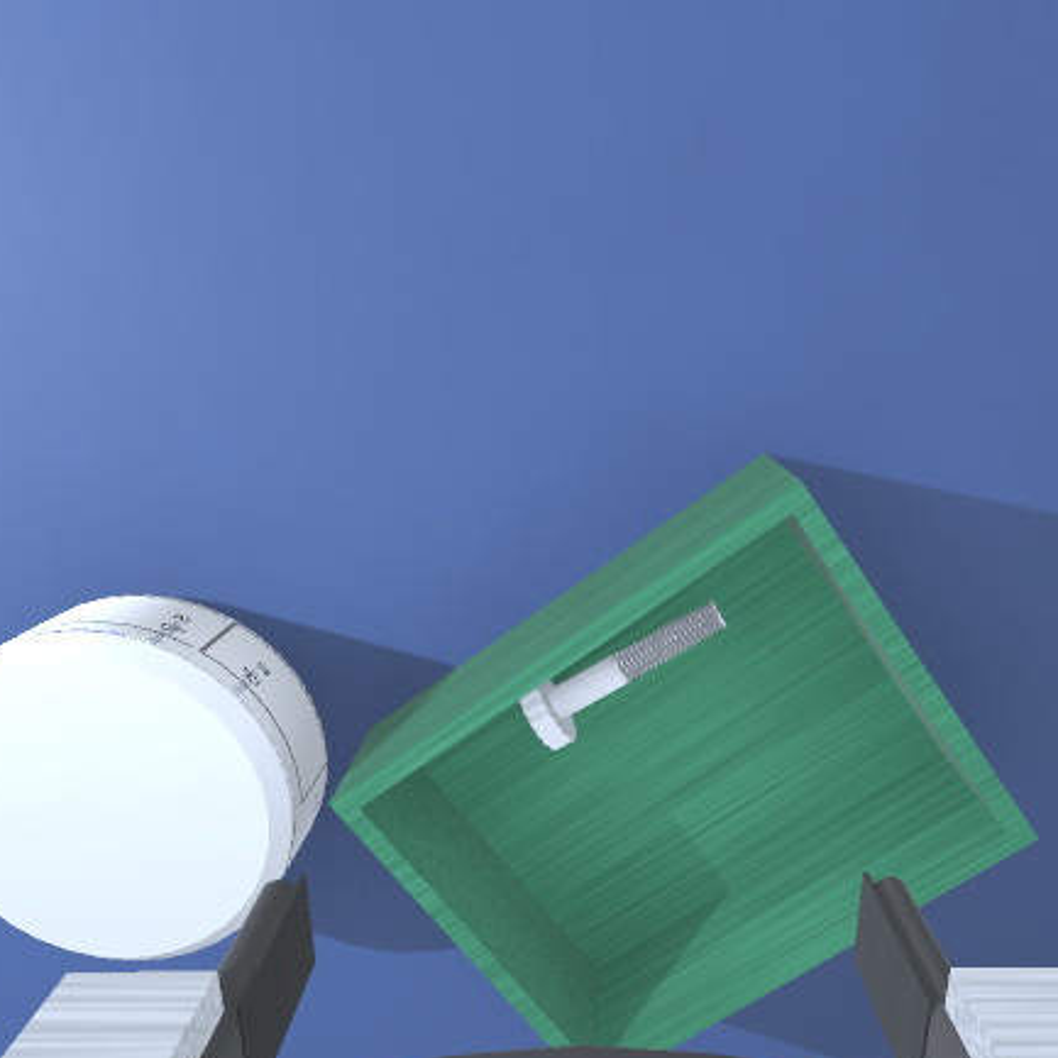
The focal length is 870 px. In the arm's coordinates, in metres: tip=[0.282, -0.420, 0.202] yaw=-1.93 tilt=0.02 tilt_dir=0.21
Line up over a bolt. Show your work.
Bolt: pixel (612, 675)
Where the gripper would land: (590, 626)
Error right in the image: about 0.005 m
Error up in the image: about -0.008 m
Image right, in the arm's axes = (cos(yaw), sin(yaw)) = (cos(-1.93), sin(-1.93)) = (-0.352, -0.936)
Image up, in the arm's axes = (-sin(yaw), cos(yaw)) = (0.936, -0.352)
Move = error right * image right + error up * image up = 0.005 * (-0.352, -0.936) + (-0.008) * (0.936, -0.352) = (-0.009, -0.002) m
Goal = tip + move = (0.282, -0.420) + (-0.009, -0.002) = (0.273, -0.422) m
Length of the move = sqrt((-0.009)^2 + (-0.002)^2) = 0.009 m
Lined up already (within 0.02 m)? 0.009 < 0.02, so yes
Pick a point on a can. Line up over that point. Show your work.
Can: pixel (125, 775)
Where the gripper would land: (590, 626)
Error right in the image: about -0.103 m
Error up in the image: about -0.025 m
Image right, in the arm's axes = (cos(yaw), sin(yaw)) = (cos(-1.93), sin(-1.93)) = (-0.352, -0.936)
Image up, in the arm's axes = (-sin(yaw), cos(yaw)) = (0.936, -0.352)
Move = error right * image right + error up * image up = -0.103 * (-0.352, -0.936) + (-0.025) * (0.936, -0.352) = (0.013, 0.105) m
Goal = tip + move = (0.282, -0.420) + (0.013, 0.105) = (0.295, -0.315) m
Length of the move = sqrt(0.013^2 + 0.105^2) = 0.106 m
Lined up already (within 0.02 m)? 0.106 >= 0.02, so no
